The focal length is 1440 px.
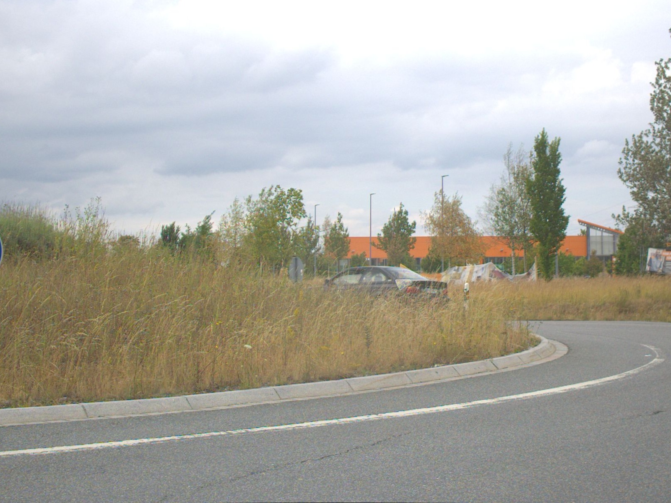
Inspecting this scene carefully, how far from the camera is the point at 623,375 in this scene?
1583 cm

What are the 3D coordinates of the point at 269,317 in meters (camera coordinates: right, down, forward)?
(-0.79, 0.79, 17.31)

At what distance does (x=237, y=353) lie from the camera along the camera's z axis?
1372 cm

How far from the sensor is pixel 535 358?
1723 cm

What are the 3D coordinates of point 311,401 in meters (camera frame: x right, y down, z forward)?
(-0.21, 1.33, 12.83)

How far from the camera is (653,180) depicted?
52.4 meters

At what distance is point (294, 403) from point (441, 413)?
1.38 meters

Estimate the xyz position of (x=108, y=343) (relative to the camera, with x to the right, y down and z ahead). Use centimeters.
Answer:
(-232, 94, 1470)

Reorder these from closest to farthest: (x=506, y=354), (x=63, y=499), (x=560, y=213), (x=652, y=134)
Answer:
(x=63, y=499) < (x=506, y=354) < (x=652, y=134) < (x=560, y=213)

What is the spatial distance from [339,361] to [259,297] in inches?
182

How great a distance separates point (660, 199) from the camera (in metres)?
53.1

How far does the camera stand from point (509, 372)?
16.0m

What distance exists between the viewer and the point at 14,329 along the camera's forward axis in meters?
15.2

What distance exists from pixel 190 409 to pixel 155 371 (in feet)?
2.81

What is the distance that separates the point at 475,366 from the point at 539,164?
5117 centimetres

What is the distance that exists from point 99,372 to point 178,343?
2.85ft

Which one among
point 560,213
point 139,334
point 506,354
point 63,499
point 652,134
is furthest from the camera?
point 560,213

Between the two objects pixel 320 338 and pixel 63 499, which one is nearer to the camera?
pixel 63 499

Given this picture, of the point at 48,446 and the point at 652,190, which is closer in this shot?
the point at 48,446

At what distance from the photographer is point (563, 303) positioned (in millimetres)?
41091

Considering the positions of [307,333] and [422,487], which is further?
[307,333]

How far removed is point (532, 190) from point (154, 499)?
5931 centimetres

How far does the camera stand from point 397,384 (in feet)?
46.3
